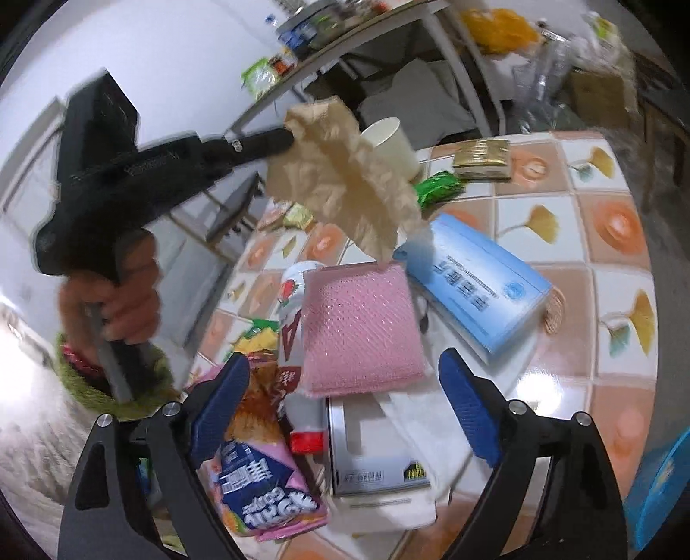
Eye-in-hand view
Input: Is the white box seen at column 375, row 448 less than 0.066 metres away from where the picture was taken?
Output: no
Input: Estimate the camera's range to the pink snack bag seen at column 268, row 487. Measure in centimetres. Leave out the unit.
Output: 16.2
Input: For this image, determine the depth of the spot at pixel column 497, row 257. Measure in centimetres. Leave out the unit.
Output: 17.6
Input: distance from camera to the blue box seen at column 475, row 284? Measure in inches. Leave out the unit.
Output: 6.9
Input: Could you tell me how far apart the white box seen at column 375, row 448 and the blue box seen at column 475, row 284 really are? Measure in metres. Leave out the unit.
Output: 0.136
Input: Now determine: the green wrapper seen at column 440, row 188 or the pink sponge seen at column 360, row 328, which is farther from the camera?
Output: green wrapper
